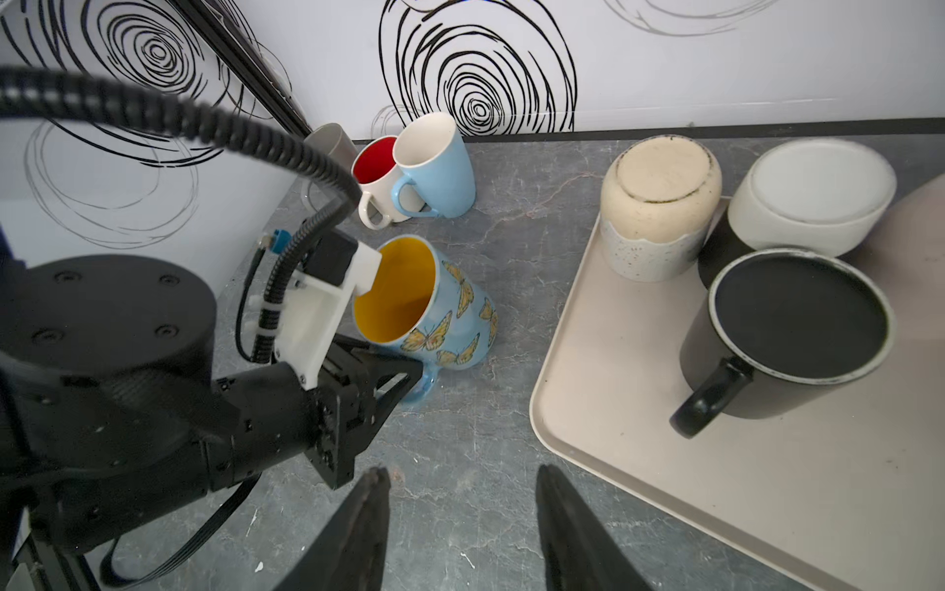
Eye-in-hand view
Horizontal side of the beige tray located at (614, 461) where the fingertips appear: left
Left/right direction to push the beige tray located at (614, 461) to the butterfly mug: left.
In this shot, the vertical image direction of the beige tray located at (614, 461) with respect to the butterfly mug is down.
